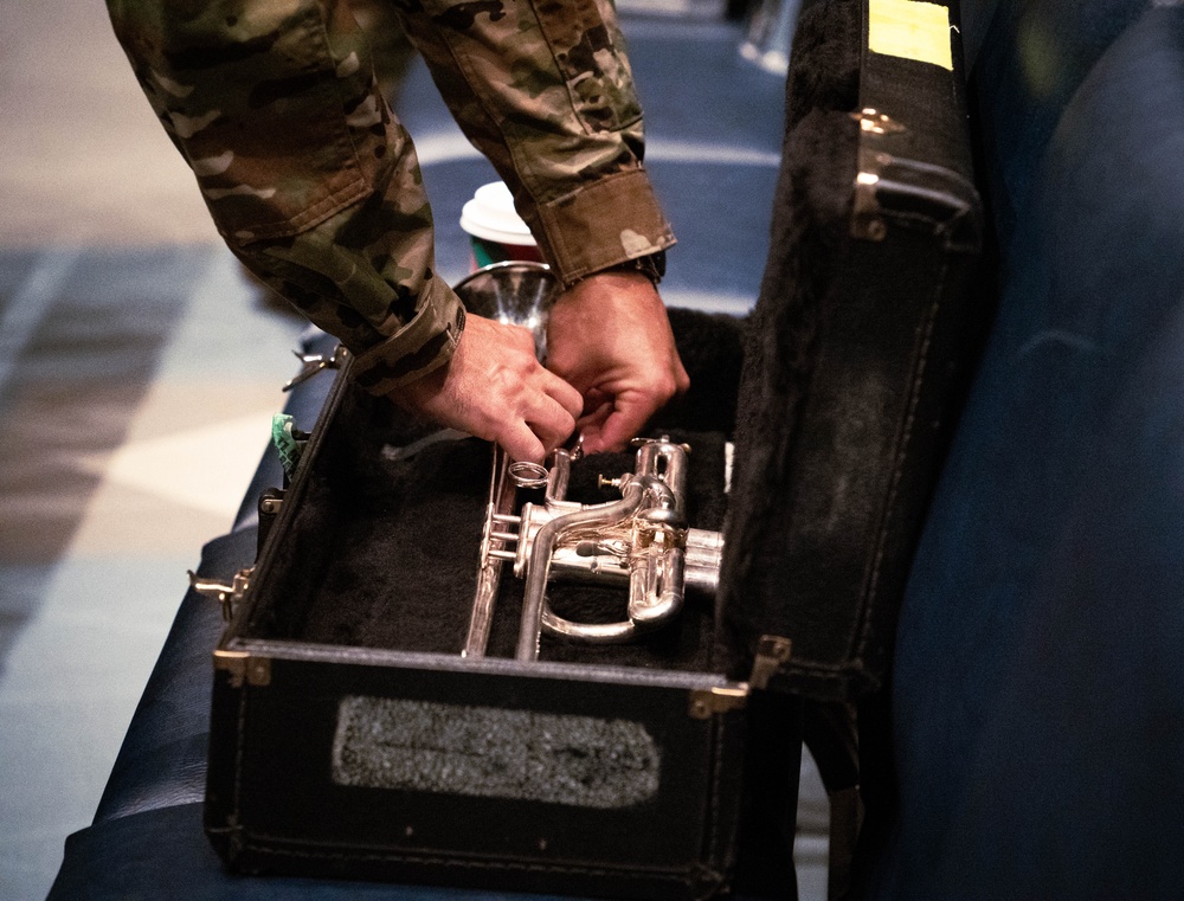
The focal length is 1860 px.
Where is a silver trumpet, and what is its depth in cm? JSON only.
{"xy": [581, 529], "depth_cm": 163.3}
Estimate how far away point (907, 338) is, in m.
1.331
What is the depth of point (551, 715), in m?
1.372
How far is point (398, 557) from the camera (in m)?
1.669
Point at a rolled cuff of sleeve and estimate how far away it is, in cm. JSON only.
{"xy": [603, 225], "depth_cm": 174.2}
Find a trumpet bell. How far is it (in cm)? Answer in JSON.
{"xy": [513, 296], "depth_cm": 195.1}
